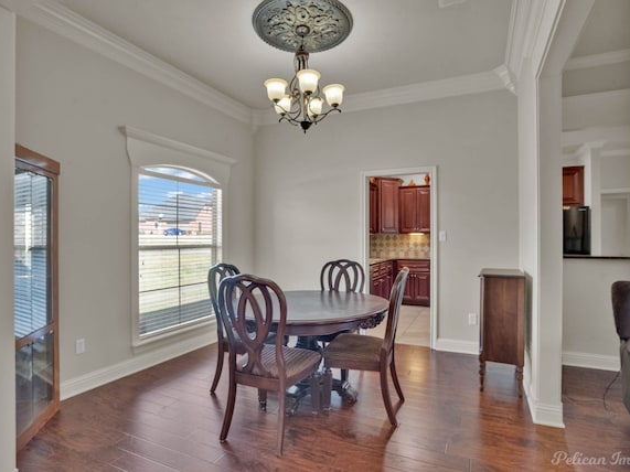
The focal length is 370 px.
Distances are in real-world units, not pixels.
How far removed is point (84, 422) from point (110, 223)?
5.14ft

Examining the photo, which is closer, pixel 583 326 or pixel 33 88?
pixel 33 88

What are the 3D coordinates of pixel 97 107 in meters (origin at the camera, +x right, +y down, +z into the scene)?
(-1.82, -1.07, 3.14)

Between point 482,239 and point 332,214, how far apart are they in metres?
1.76

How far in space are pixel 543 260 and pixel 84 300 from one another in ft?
11.3

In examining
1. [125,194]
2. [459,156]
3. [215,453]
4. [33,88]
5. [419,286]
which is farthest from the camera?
[419,286]

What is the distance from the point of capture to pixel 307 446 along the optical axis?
7.20 ft

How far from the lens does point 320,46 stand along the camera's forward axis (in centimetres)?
314

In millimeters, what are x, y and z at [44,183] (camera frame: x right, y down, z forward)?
(-1828, -355, 2546)

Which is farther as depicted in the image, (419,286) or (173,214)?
(419,286)

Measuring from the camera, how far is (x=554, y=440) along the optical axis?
2205 millimetres

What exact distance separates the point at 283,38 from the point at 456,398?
3148 mm

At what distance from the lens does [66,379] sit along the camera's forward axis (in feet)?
9.52

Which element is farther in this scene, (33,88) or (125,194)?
(125,194)

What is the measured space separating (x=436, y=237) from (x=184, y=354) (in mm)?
2995

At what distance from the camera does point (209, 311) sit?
14.4 ft

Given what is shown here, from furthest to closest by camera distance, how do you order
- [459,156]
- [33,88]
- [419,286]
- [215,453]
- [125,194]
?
[419,286] → [459,156] → [125,194] → [33,88] → [215,453]

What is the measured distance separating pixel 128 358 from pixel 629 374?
3762mm

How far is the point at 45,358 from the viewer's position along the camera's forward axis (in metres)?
2.57

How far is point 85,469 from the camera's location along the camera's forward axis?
6.62ft

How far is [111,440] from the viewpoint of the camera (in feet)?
7.50

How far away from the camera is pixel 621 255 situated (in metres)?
3.51

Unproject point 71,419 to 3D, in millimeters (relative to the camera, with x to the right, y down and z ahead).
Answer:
(-1647, 1242, 2542)
